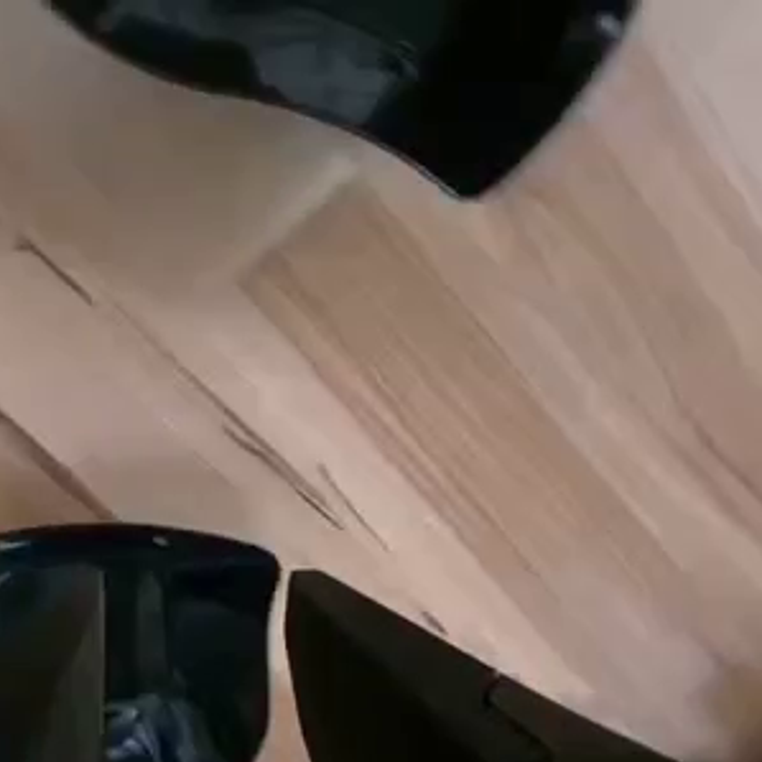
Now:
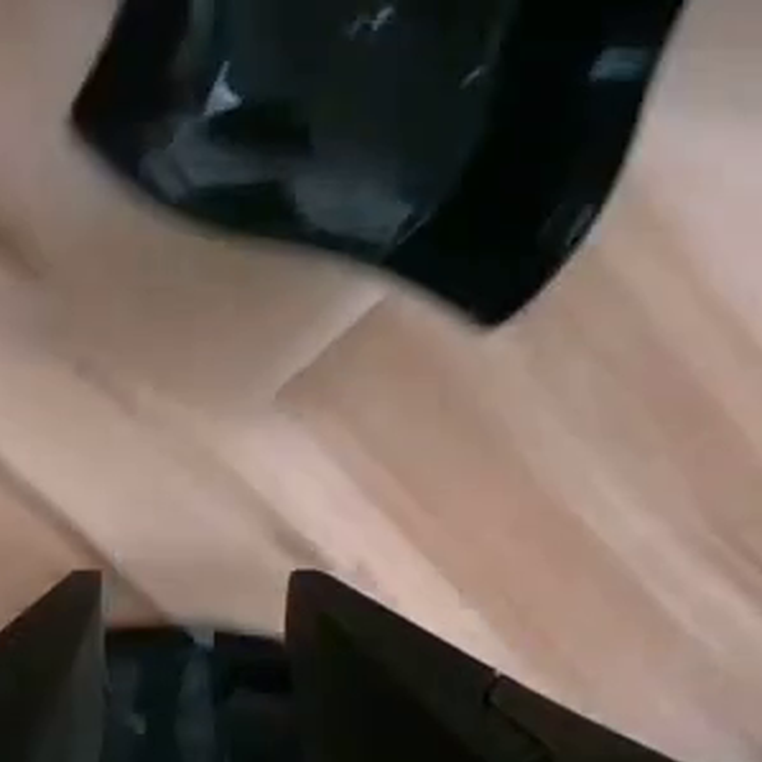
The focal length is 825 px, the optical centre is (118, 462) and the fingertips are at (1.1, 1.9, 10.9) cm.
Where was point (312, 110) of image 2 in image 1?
out of view
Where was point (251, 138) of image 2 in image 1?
out of view
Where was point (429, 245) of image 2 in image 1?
[409, 110]
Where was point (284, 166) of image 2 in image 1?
[244, 25]
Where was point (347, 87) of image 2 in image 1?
out of view
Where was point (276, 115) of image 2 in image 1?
out of view
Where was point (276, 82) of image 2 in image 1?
out of view
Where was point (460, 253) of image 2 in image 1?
[440, 119]
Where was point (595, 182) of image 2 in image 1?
[591, 41]
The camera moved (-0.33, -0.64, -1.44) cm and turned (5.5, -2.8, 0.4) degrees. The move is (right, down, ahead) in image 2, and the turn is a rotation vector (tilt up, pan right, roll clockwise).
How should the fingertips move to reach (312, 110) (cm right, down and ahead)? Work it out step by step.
In image 1: out of view, so can't triangulate
Depth by eye ≈ 13.6 cm
Right of the camera = (x − centre x) × depth ÷ focal length = (312 − 118) × 13.6 ÷ 825 = 3.2 cm
Down from the camera = (y − centre y) × depth ÷ focal length = (110 − 462) × 13.6 ÷ 825 = -5.8 cm
Offset = (right, down, depth) − fingertips = (3.2, -5.8, 13.6) − (1.1, 1.9, 10.9) = (2.1, -7.7, 2.7) cm
Between the fingers? no
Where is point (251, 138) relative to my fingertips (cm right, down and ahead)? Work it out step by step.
In image 1: out of view, so can't triangulate
Depth by eye ≈ 13.7 cm
Right of the camera = (x − centre x) × depth ÷ focal length = (251 − 118) × 13.7 ÷ 825 = 2.2 cm
Down from the camera = (y − centre y) × depth ÷ focal length = (138 − 462) × 13.7 ÷ 825 = -5.4 cm
Offset = (right, down, depth) − fingertips = (2.2, -5.4, 13.7) − (1.1, 1.9, 10.9) = (1.1, -7.3, 2.8) cm
Between the fingers? no
